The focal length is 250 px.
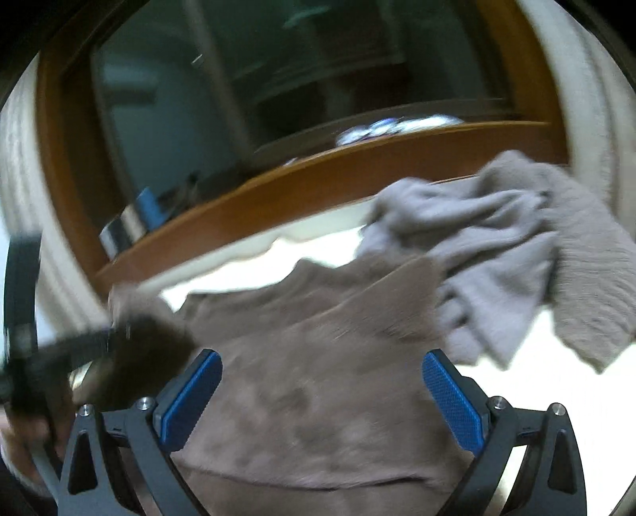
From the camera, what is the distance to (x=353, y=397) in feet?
0.48

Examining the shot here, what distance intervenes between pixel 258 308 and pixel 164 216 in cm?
42.2

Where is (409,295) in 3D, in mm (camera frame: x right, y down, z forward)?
(71, 14, 185)

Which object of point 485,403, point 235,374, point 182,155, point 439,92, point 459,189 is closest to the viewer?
point 485,403

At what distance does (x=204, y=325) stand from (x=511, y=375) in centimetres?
36.1

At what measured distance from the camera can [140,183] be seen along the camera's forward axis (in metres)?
0.57

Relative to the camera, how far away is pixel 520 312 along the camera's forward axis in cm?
15.1

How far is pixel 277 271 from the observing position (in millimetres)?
431

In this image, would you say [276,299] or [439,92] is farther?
[439,92]

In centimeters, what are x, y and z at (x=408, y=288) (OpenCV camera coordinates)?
(7.1, 0.9, 18.8)

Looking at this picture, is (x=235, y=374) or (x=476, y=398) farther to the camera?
(x=235, y=374)

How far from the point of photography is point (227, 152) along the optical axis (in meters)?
0.52

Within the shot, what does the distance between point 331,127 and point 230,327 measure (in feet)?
1.46

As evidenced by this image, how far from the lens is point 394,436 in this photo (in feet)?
0.37

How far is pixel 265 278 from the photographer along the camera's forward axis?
0.43 m

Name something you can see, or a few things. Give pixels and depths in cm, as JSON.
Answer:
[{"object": "grey knit garment", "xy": [497, 246], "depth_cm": 17.4}]

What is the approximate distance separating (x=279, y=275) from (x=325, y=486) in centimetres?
34.3

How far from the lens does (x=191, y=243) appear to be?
51.5cm
